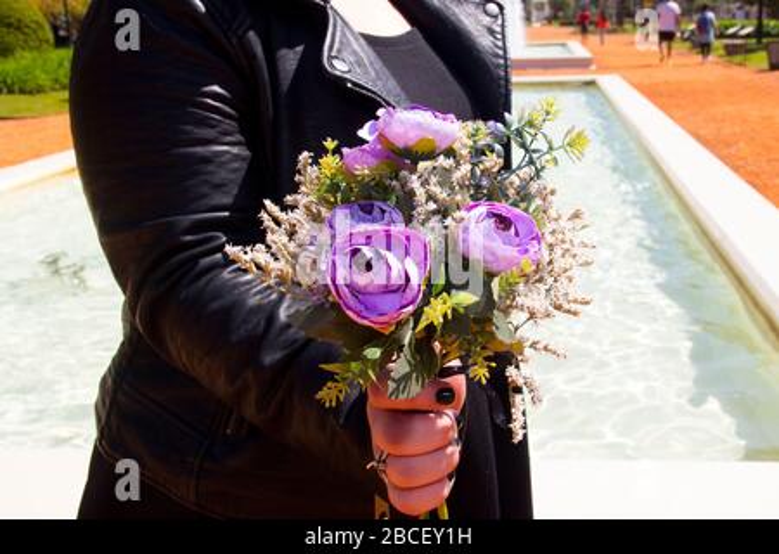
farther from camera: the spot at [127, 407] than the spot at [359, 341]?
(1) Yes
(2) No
1
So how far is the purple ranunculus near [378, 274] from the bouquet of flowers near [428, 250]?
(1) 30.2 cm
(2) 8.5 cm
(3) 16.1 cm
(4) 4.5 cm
4
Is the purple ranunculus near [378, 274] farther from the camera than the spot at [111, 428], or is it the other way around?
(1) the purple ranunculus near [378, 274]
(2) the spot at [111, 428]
2
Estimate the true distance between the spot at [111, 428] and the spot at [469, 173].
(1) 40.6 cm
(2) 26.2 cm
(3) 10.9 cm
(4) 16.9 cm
1
